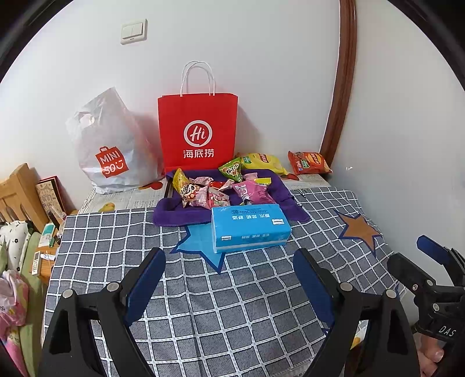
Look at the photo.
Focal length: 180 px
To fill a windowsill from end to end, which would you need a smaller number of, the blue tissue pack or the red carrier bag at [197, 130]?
the red carrier bag
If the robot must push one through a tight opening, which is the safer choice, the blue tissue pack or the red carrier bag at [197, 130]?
the blue tissue pack
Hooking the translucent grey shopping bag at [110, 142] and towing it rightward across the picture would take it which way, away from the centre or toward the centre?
toward the centre
